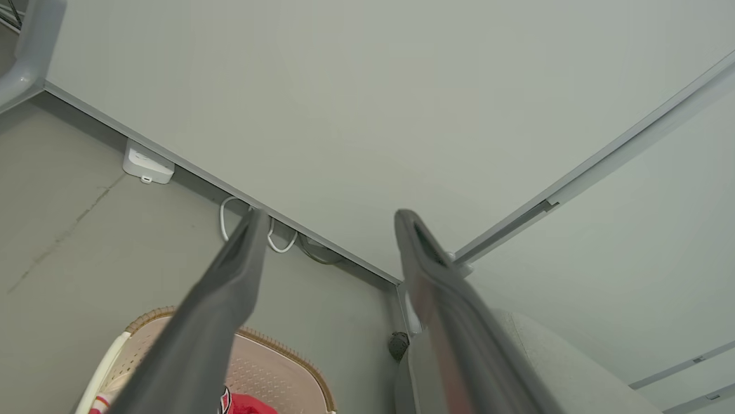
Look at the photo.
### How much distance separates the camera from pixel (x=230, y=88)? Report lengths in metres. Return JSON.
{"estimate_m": 0.593}

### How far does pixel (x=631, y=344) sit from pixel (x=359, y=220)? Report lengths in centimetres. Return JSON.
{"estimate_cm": 115.0}

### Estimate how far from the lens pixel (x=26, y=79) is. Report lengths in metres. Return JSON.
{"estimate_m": 0.517}

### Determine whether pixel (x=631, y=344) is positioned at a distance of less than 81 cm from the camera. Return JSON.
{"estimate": false}

